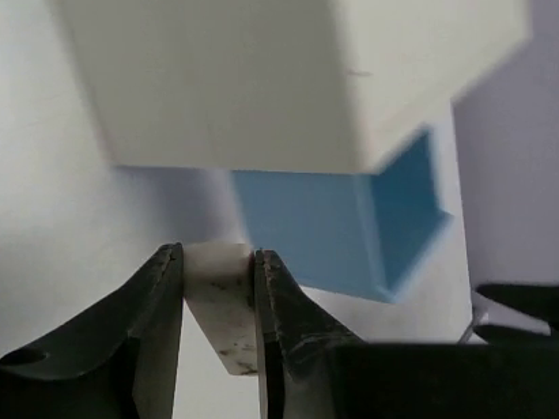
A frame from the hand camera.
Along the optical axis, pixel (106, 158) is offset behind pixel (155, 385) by 0.19 m.
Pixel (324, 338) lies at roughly 0.08 m from the camera.
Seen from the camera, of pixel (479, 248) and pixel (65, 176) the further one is pixel (479, 248).
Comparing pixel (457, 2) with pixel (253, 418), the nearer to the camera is pixel (457, 2).
